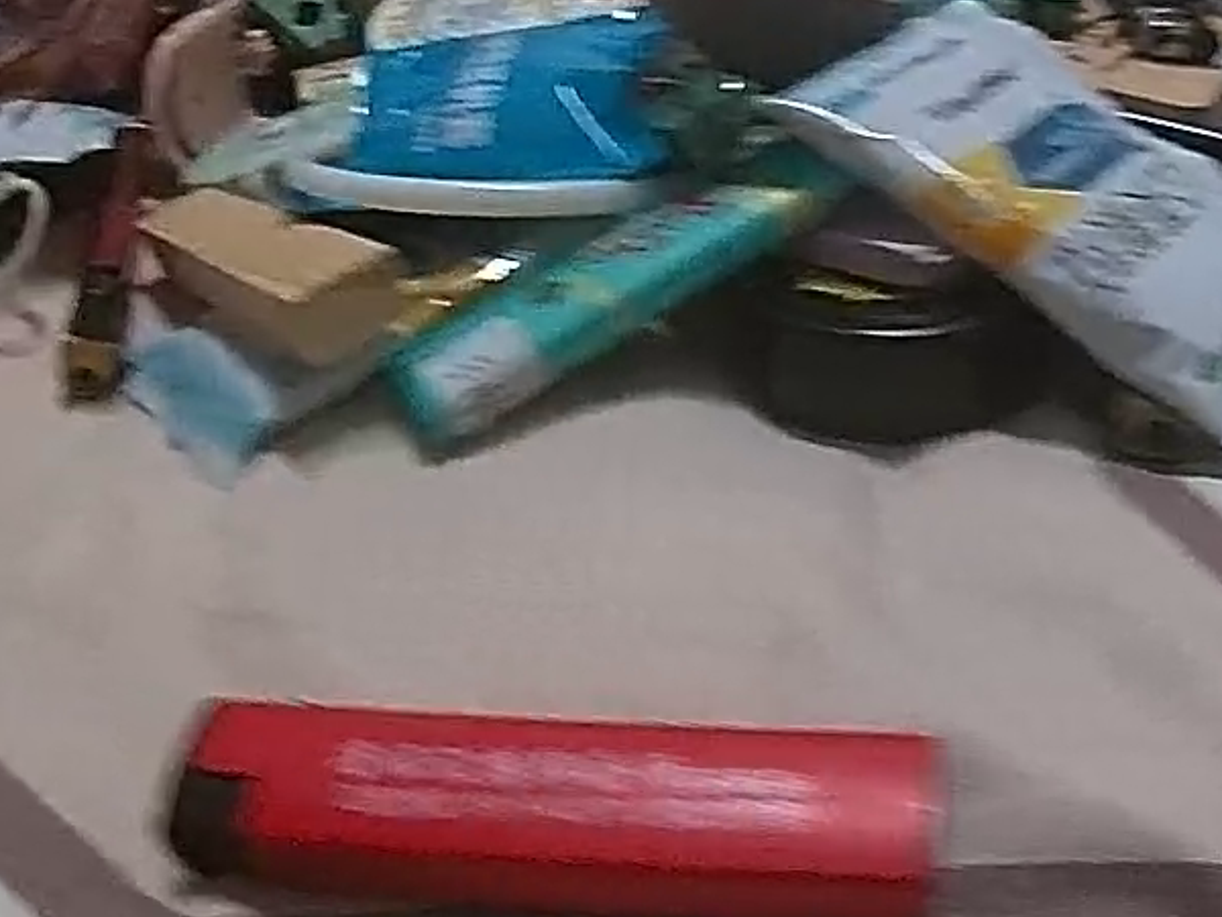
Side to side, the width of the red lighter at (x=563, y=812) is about two centimetres.
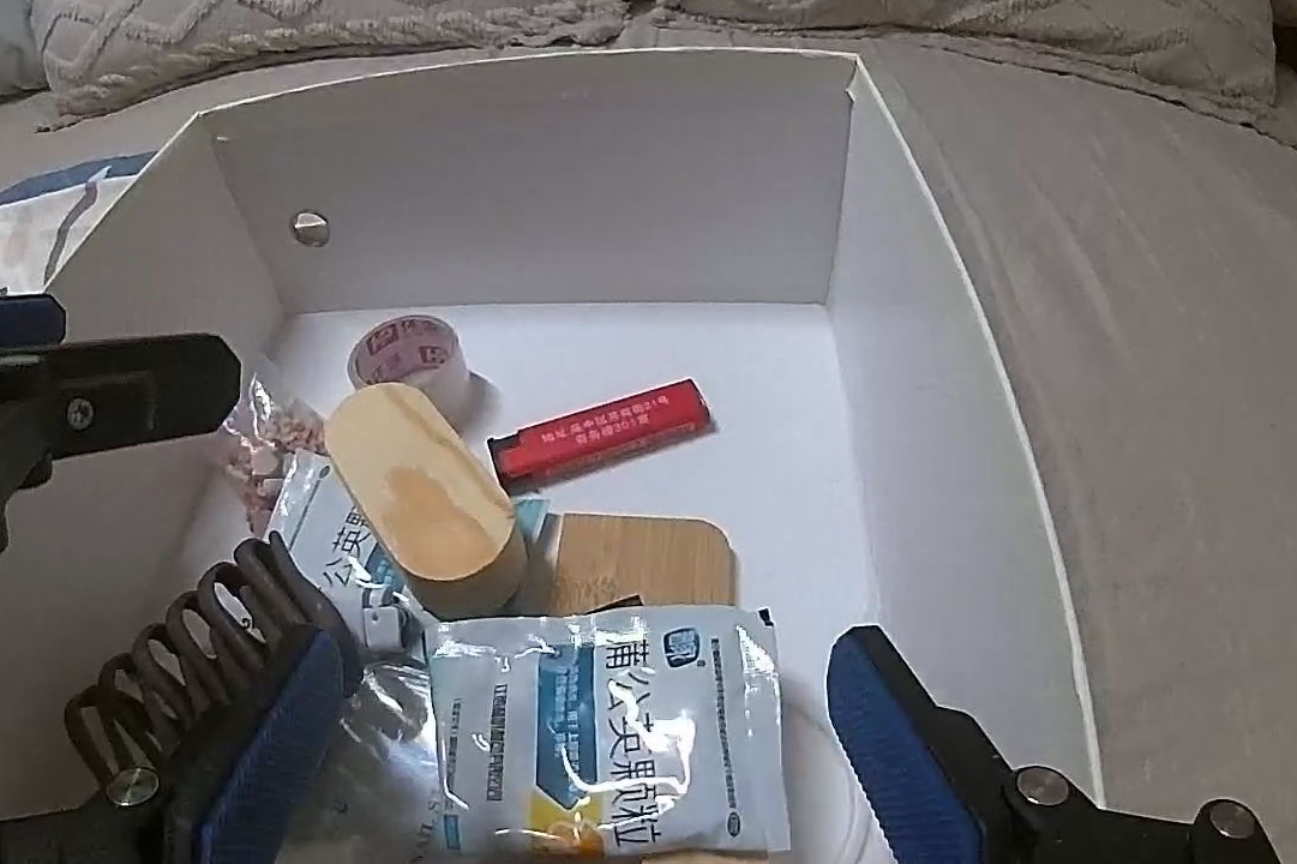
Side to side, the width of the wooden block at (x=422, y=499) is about four centimetres.
